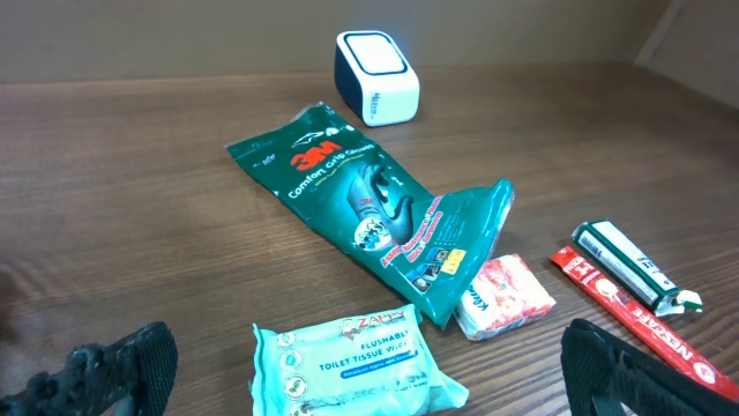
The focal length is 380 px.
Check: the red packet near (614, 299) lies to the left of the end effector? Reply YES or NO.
NO
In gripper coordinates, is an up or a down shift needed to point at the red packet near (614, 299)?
Down.
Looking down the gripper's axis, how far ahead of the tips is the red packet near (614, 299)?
Approximately 7 inches.
